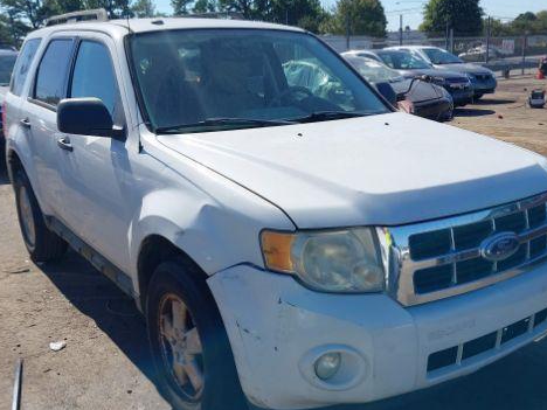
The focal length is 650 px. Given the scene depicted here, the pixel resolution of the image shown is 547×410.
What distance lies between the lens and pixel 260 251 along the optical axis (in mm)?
2470

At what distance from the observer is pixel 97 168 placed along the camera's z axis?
3778 mm

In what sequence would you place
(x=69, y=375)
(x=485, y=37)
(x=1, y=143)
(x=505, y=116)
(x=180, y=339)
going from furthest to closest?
(x=485, y=37), (x=505, y=116), (x=1, y=143), (x=69, y=375), (x=180, y=339)

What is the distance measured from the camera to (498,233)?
8.87 feet

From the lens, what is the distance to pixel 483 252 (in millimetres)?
2623

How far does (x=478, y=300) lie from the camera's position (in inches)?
102

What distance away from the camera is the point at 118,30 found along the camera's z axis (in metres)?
3.91

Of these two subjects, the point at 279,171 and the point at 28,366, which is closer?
the point at 279,171

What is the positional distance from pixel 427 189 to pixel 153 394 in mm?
1978

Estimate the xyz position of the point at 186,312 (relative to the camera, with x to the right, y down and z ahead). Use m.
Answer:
(-0.41, 0.50, 3.00)

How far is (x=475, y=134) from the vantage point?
364 cm

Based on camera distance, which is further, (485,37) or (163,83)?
(485,37)

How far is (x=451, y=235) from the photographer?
2.56 m

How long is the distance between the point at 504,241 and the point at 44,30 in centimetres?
418

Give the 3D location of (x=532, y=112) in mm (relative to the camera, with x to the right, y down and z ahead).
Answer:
(6327, -2253, 15868)

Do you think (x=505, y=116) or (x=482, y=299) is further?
(x=505, y=116)

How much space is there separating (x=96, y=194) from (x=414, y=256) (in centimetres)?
211

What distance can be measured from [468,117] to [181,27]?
12.3 metres

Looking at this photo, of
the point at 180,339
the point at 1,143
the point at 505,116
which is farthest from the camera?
the point at 505,116

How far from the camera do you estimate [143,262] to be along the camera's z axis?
3.28m

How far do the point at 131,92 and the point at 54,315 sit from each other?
202 cm

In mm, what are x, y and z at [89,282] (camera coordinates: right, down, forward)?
(-1527, 640, 5328)

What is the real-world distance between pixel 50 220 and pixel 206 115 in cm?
213
